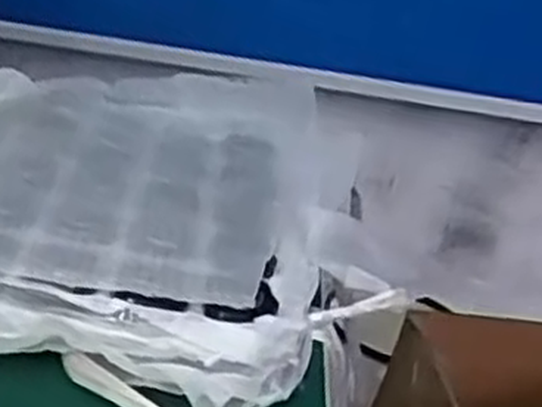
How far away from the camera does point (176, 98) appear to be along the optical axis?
701mm

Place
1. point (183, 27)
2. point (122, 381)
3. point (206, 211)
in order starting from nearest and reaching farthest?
point (122, 381) < point (206, 211) < point (183, 27)

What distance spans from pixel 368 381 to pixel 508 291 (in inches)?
7.93

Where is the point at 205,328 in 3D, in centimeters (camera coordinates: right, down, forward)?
(-3.2, 6.1, 46.4)

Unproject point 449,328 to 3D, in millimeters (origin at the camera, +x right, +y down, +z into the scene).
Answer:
(170, 121, 953)

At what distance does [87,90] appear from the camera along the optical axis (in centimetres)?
67.4

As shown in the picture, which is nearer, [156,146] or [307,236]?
[307,236]

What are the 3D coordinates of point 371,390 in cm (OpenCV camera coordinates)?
(11.8, 22.4, 116.3)

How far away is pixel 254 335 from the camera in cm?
46.4

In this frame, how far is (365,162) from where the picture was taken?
1104 millimetres

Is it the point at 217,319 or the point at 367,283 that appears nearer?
the point at 217,319

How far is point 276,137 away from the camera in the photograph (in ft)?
3.593

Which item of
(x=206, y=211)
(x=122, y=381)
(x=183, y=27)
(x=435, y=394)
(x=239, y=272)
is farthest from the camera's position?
(x=183, y=27)

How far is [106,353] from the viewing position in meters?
0.454

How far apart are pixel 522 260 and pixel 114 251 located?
2.496ft

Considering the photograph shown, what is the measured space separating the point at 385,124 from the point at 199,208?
52.0cm

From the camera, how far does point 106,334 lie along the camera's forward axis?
0.456m

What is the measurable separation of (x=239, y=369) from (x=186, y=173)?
16.9 centimetres

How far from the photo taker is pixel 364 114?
3.413 feet

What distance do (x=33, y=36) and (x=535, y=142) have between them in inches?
21.98

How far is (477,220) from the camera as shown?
44.64 inches

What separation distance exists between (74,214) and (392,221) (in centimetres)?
68.3

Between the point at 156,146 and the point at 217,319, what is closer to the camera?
the point at 217,319
